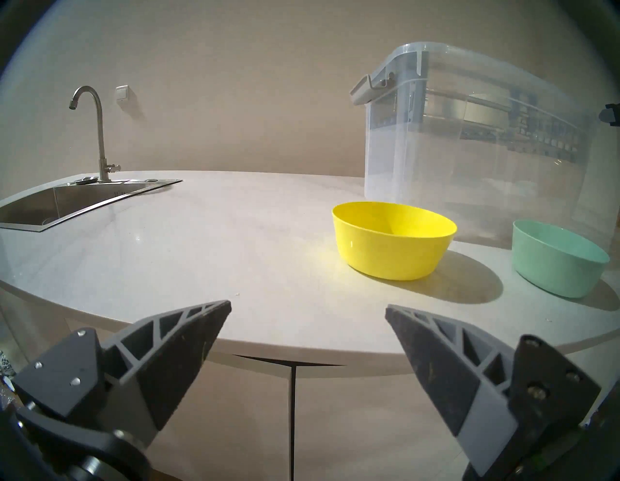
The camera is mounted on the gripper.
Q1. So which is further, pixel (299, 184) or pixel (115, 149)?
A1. I'd go with pixel (115, 149).

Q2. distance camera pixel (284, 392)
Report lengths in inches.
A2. Roughly 5.3 inches from the viewpoint.

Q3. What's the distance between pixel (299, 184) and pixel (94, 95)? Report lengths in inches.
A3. approx 26.4 inches

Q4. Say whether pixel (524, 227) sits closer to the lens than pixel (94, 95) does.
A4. Yes.

